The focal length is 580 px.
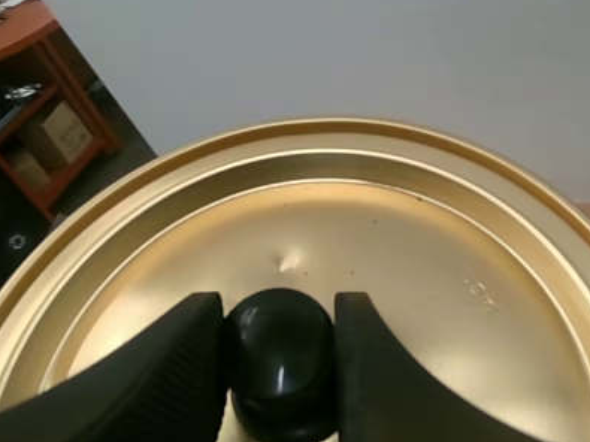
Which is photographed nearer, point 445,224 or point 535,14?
point 445,224

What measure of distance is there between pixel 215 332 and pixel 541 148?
376mm

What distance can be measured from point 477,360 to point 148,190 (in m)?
0.104

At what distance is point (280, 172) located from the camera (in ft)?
0.577

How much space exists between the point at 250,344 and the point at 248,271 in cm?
5.7

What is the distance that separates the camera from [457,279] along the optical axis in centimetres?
15.1

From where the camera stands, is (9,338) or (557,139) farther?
(557,139)

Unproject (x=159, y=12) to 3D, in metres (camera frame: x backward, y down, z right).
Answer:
(-0.440, -0.159, -0.103)

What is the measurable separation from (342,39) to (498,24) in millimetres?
109

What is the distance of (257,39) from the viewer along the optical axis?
0.433 metres

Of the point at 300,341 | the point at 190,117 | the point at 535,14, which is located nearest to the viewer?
the point at 300,341

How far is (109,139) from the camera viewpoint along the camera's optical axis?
7.892 ft

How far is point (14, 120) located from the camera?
2.067 m

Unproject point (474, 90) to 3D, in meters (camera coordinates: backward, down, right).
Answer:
(-0.406, -0.095, 0.130)

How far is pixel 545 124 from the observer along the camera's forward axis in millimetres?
407

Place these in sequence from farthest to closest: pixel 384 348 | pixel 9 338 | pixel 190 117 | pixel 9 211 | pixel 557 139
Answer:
pixel 9 211 → pixel 190 117 → pixel 557 139 → pixel 9 338 → pixel 384 348

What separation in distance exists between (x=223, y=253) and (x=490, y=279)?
7.5cm

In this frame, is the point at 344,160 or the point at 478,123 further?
the point at 478,123

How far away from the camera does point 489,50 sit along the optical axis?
1.239ft

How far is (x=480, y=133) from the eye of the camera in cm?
43.4

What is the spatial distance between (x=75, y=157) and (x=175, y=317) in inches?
91.78

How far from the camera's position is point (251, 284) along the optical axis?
0.166m

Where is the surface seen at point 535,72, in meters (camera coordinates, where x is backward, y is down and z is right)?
(-0.379, -0.102, 0.165)
